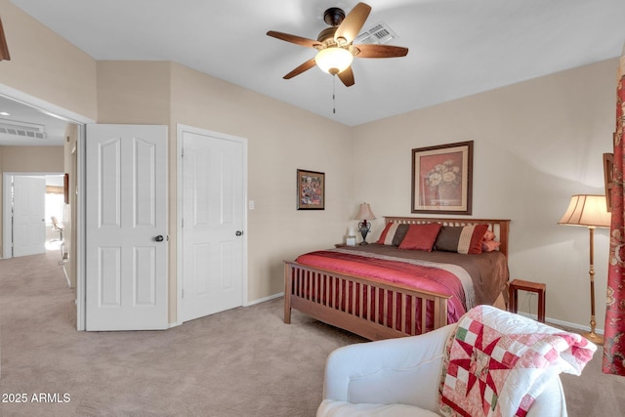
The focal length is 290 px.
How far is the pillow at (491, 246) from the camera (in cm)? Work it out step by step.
Opposite edges: (482, 246), (499, 246)
Actual size ≈ 19.4 cm
Size in the image = 499 - 482 = 17 px
Distance from the camera = focal length · actual size / size in the image = 290 · 19.4 / 17 = 330.9 cm
